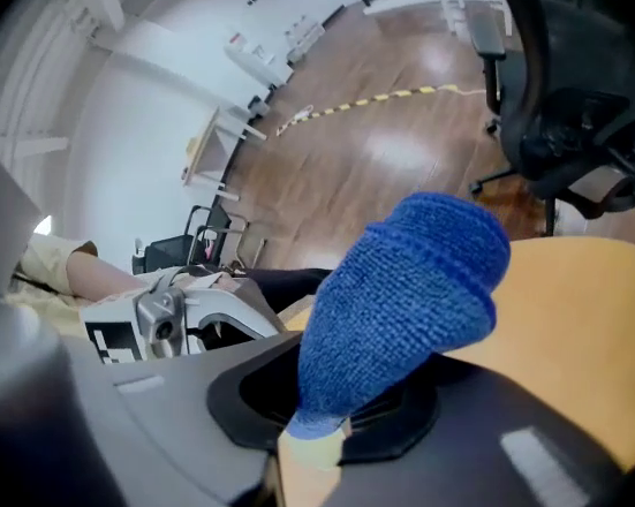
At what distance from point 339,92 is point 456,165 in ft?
4.560

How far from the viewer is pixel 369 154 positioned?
1.052 m

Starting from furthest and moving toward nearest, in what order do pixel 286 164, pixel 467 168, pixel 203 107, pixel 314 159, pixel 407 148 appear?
pixel 203 107
pixel 286 164
pixel 314 159
pixel 407 148
pixel 467 168

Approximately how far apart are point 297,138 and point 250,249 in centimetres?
126.8

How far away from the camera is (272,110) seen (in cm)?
211.7

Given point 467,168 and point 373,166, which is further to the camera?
point 373,166

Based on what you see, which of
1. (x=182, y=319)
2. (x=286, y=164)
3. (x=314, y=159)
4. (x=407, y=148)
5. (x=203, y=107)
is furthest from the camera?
(x=203, y=107)

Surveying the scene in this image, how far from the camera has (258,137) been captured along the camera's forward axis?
2186 mm

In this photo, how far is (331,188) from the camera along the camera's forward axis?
1.228 meters

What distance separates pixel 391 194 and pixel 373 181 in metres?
0.155

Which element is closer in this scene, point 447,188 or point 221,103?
point 447,188

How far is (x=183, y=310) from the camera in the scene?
13.6 centimetres

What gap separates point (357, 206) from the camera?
106.3 centimetres

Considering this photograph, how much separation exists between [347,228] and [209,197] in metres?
2.600

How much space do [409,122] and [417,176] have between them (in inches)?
16.97

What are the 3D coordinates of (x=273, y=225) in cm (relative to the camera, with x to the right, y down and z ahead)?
(-41.5, -26.5, 161.2)

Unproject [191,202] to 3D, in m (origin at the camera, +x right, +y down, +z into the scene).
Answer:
(-2.046, -0.811, 2.443)

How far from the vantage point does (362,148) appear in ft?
3.579

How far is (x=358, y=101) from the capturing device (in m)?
1.160

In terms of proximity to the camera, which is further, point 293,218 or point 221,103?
point 221,103

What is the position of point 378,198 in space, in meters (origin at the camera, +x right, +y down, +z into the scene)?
(0.366, -0.330, 0.977)

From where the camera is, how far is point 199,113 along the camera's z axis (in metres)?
1.956

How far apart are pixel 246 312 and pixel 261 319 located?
0.050 feet
